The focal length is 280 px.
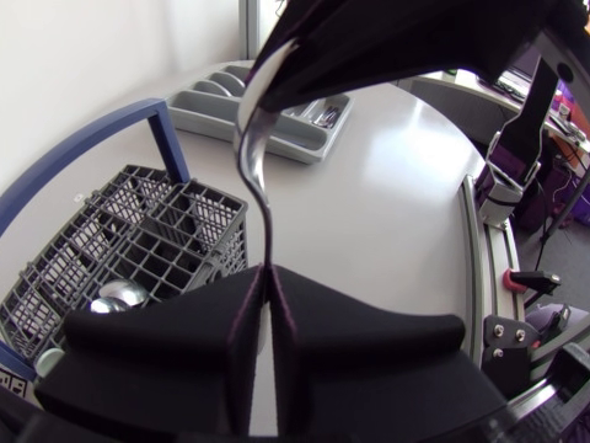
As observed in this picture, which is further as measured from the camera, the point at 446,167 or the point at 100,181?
the point at 446,167

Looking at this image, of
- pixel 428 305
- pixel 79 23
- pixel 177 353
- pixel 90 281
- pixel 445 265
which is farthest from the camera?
pixel 79 23

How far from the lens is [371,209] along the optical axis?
0.408m

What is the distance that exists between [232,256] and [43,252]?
177 millimetres

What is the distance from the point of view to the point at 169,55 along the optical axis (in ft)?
2.529

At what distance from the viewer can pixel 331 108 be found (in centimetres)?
61.1

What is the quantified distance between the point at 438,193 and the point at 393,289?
0.731 ft

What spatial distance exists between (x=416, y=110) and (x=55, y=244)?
80.6cm

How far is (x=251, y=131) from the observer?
7.0 cm

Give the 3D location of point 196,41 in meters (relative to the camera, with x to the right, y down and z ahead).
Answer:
(-0.370, -0.696, 0.865)

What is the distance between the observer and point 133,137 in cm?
49.9

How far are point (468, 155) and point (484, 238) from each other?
1.007 feet

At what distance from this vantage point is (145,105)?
16.0 cm

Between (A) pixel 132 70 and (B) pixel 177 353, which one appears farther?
(A) pixel 132 70

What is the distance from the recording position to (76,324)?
0.114 feet

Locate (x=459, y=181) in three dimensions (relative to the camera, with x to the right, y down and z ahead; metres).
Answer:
(0.324, -0.071, 0.476)

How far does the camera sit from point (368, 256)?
351 millimetres
